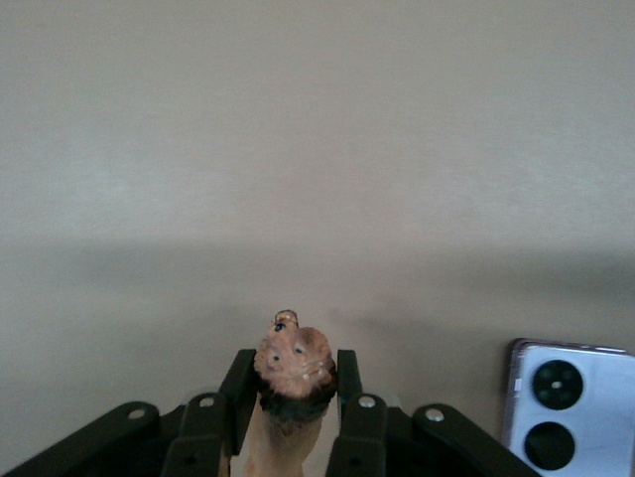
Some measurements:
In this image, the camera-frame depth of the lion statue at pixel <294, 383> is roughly 0.13m.
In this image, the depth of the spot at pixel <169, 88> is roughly 0.26m.
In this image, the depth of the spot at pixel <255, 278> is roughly 0.26m.
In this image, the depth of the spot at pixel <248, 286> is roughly 0.26m.
